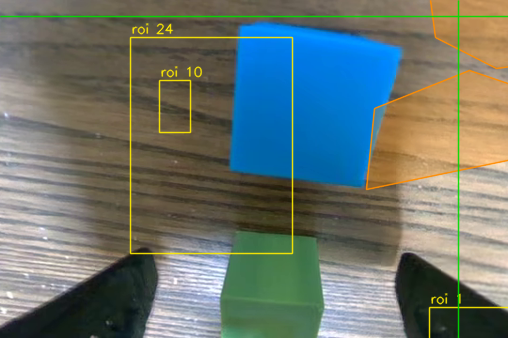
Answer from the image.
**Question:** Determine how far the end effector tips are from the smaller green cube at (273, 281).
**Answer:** 0.019 m

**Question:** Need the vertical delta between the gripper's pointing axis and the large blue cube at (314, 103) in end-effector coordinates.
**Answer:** 0.059 m up

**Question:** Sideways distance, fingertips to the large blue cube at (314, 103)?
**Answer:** 0.007 m right

